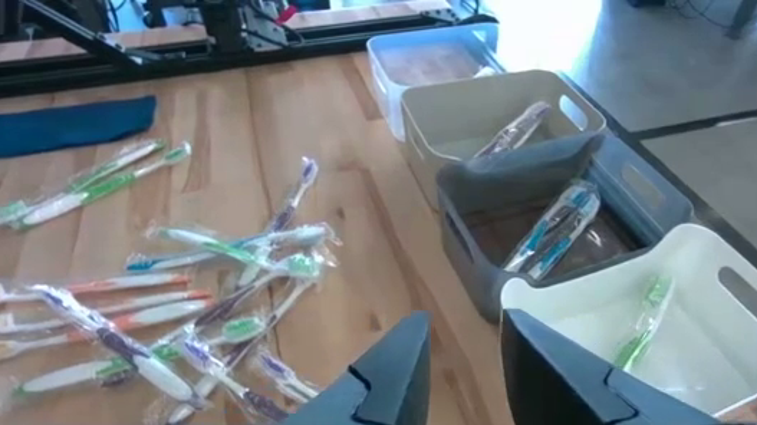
Operator: would moving the gripper left put more distance between it and the grey bin at (499, 188)? Reply YES or NO.
Robot: YES
Operator: Moving the grey bin at (499, 188) toward the white bin at (728, 353): is that a move to the left or to the right in this view?
Robot: right
Operator: To get the white bin at (728, 353) onto the grey bin at (499, 188), is the required image direction down or up?
Robot: up
